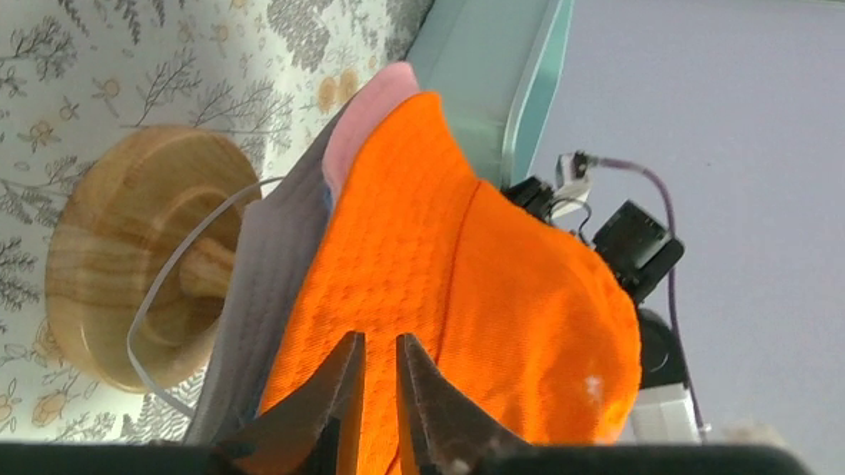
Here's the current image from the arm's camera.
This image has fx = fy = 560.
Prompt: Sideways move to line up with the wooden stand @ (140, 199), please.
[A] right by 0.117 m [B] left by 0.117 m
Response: B

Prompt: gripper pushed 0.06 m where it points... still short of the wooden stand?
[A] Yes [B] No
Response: A

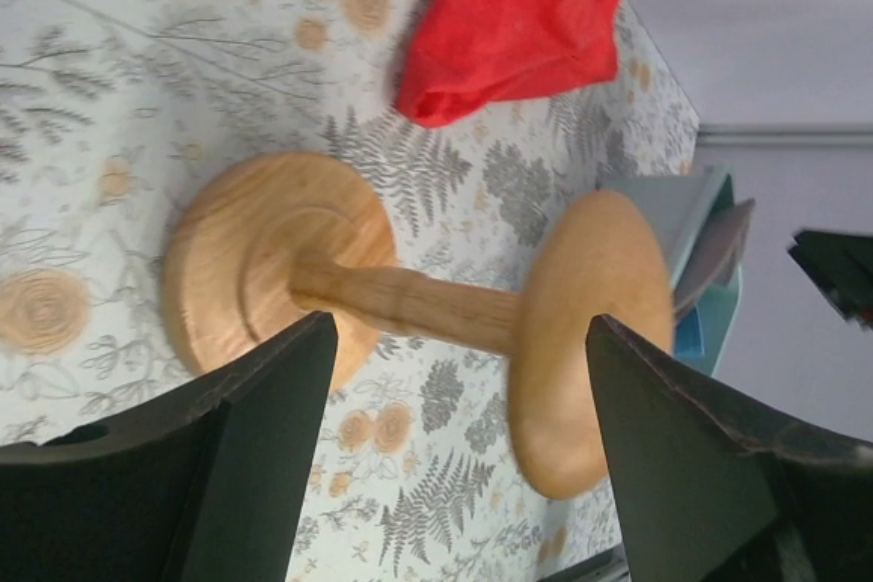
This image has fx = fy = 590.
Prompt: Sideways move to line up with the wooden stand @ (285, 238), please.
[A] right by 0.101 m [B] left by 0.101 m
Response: B

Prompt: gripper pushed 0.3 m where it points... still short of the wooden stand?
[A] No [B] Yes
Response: A

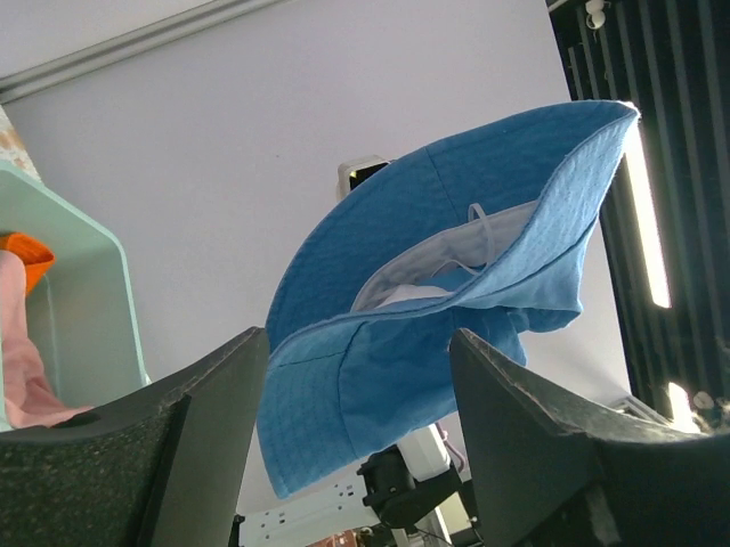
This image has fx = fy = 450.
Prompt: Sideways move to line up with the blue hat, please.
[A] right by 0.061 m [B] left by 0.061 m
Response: A

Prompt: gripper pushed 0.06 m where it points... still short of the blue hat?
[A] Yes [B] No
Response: A

